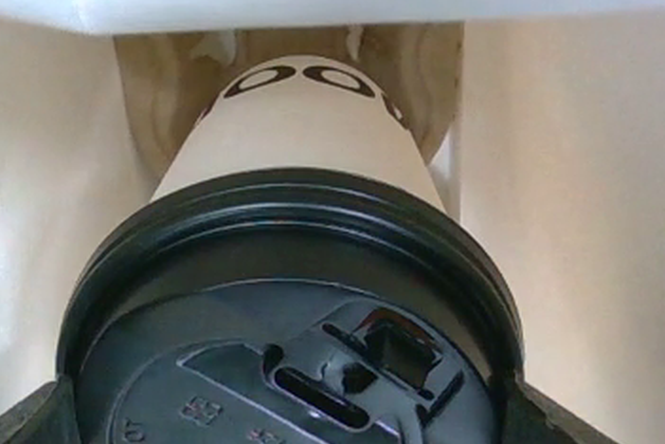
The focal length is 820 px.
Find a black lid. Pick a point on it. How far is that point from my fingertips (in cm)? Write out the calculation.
Where the fingertips would meet: at (290, 399), depth ~ 15.0 cm
Black lid: at (288, 342), depth ~ 12.8 cm
Forward = object depth - fingertip depth = 12.8 - 15.0 = -2.2 cm
Right of the fingertips ~ 0.0 cm
Down from the fingertips ~ -1.1 cm
Straight-line distance = sqrt(forward**2 + right**2 + down**2) = sqrt((-2.2)**2 + 0.0**2 + (-1.1)**2) = 2.5 cm
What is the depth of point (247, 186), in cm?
13.2
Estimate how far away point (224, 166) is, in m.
0.150
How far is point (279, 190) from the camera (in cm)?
13.1
